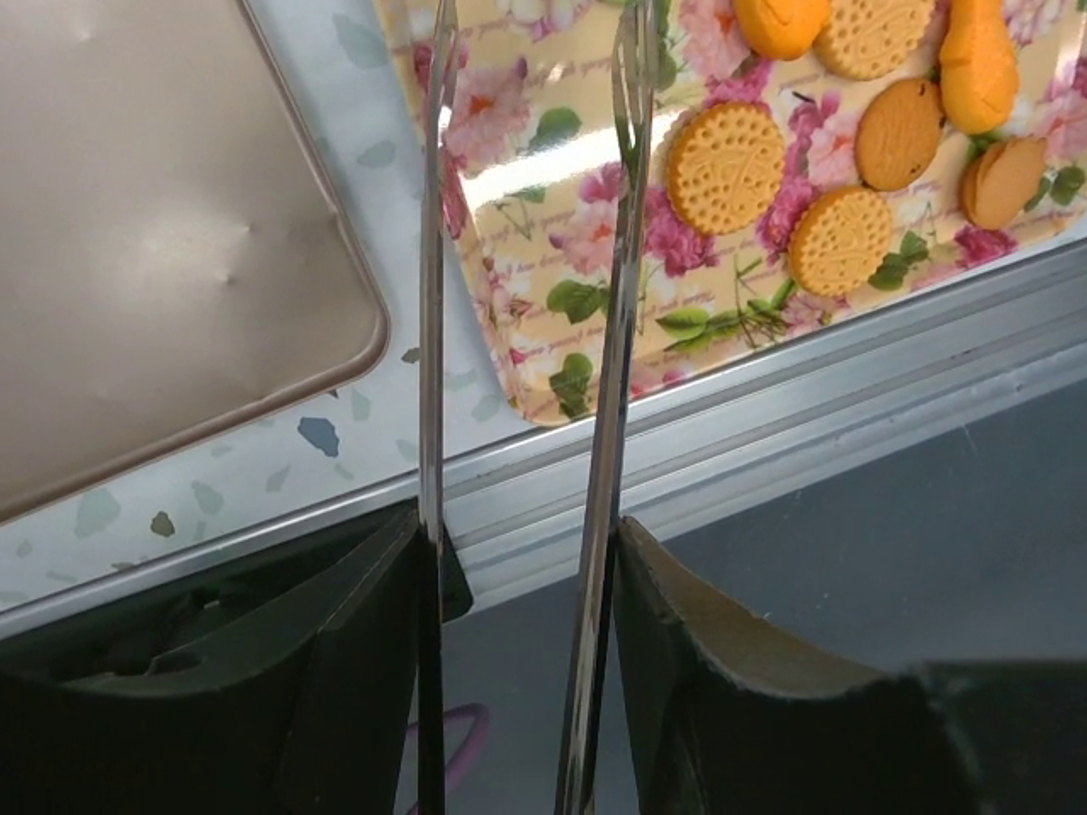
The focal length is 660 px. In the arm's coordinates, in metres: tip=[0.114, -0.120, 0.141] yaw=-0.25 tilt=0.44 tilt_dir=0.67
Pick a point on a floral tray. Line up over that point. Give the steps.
Floral tray: pixel (530, 143)
Going straight down, the gripper lands at: (445, 341)
Gap right in the image ≈ 0.037 m
Gap up in the image ≈ 0.065 m
Image right, in the arm's axes = (cos(yaw), sin(yaw)) = (cos(-0.25), sin(-0.25)) = (0.969, -0.247)
Image up, in the arm's axes = (-sin(yaw), cos(yaw)) = (0.247, 0.969)
Move = gap right * image right + gap up * image up = 0.037 * (0.969, -0.247) + 0.065 * (0.247, 0.969) = (0.052, 0.054) m
Target = tip + move = (0.114, -0.120) + (0.052, 0.054) = (0.166, -0.066) m
Distance to move = sqrt(0.052^2 + 0.054^2) = 0.075 m
Lined up before the move (within 0.02 m)? 0.075 >= 0.02, so no
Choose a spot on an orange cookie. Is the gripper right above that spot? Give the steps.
Orange cookie: pixel (726, 160)
Going straight down, the gripper lands at: (445, 341)
Gap right in the image ≈ 0.110 m
Gap up in the image ≈ 0.059 m
Image right, in the arm's axes = (cos(yaw), sin(yaw)) = (cos(-0.25), sin(-0.25)) = (0.969, -0.247)
Image up, in the arm's axes = (-sin(yaw), cos(yaw)) = (0.247, 0.969)
Move = gap right * image right + gap up * image up = 0.110 * (0.969, -0.247) + 0.059 * (0.247, 0.969) = (0.121, 0.030) m
Target = tip + move = (0.114, -0.120) + (0.121, 0.030) = (0.235, -0.090) m
Distance to move = sqrt(0.121^2 + 0.030^2) = 0.125 m
Lined up (within 0.02 m)? 0.125 >= 0.02, so no
